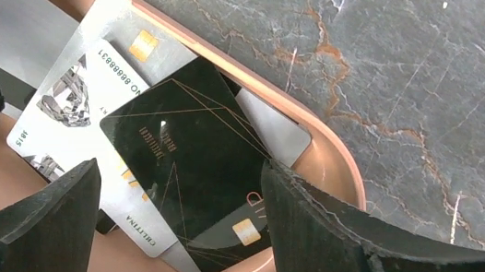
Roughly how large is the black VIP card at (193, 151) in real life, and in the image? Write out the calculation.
Real size ≈ 8.4 cm
Endpoints: (152, 87), (257, 251)
Size in pixels = sqrt((257 - 152)^2 + (251 - 87)^2) = 195 px
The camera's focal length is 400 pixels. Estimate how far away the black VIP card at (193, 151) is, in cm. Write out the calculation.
Depth = focal length * real size / size in pixels = 400 * 8.4 / 195 = 17.2 cm
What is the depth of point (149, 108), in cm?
16.3
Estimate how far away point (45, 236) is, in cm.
9.0
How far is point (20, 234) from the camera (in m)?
0.079
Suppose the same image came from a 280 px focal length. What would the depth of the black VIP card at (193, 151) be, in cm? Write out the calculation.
Depth = focal length * real size / size in pixels = 280 * 8.4 / 195 = 12.1 cm
